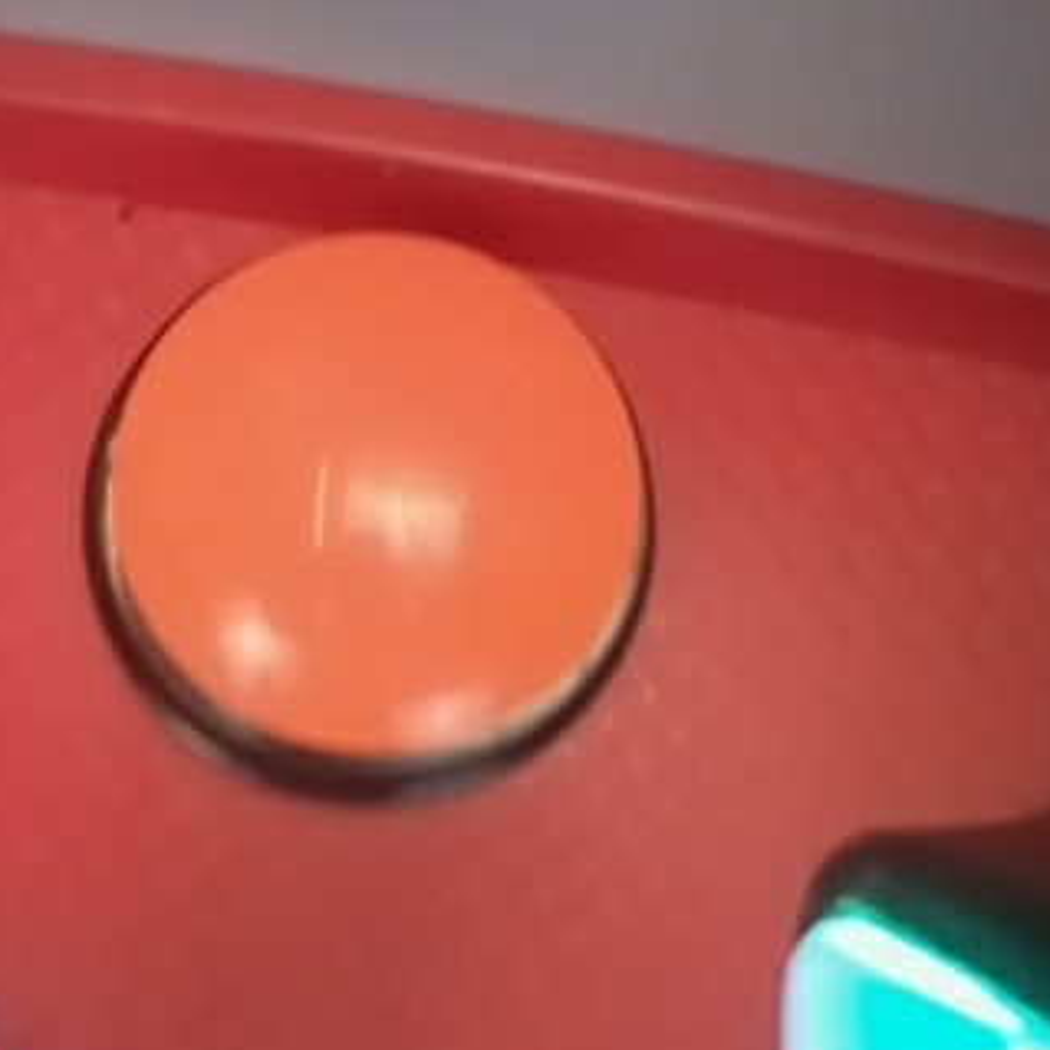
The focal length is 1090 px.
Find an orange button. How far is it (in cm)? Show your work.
Position in the image: (376, 518)
Edges: (330, 237), (411, 778)
Apparent size = sqrt((411 - 330)**2 + (778 - 237)**2) = 547 px
Physical size ~ 7.3 cm
Depth = focal length * physical size / apparent size = 1090 * 7.3 / 547 = 14.5 cm
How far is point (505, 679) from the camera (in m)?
0.141
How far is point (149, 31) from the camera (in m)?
0.171
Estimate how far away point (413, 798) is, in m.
0.171
